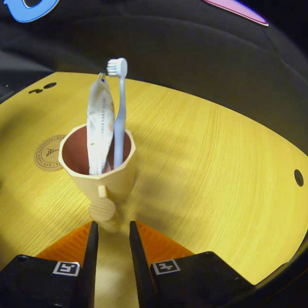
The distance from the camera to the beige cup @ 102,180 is 12.6 centimetres.
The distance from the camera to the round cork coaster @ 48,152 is 23.6 centimetres.
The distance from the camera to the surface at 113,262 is 14.2 centimetres.
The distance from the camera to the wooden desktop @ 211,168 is 24.9 centimetres.
